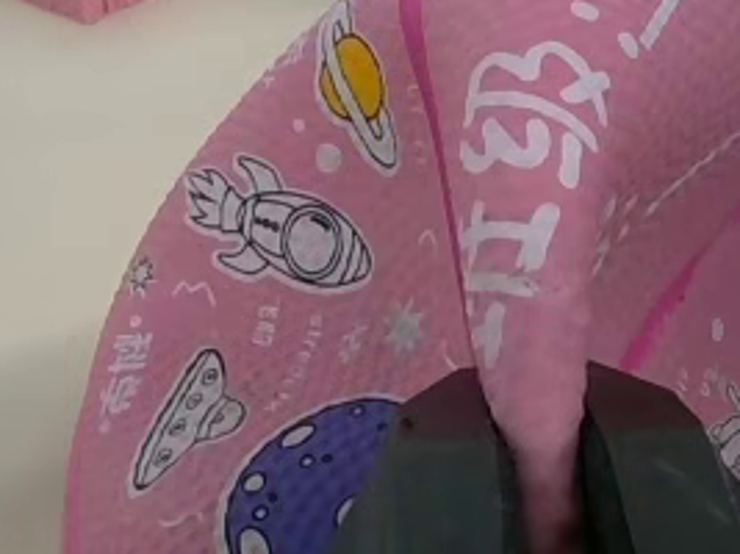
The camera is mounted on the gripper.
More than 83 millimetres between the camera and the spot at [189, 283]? yes
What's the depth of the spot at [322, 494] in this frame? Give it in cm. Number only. 10.9
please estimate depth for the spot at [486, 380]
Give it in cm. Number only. 8.1
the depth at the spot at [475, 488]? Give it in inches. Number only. 2.8
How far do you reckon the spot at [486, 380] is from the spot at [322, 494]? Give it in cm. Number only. 3.3
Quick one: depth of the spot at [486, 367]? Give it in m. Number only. 0.081
